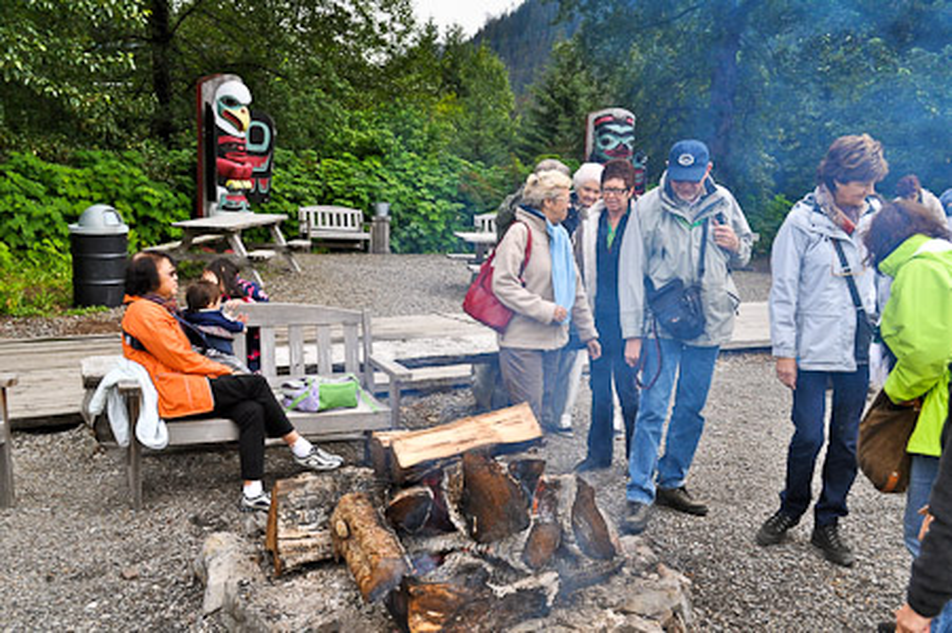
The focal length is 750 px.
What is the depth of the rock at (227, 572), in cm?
277.5
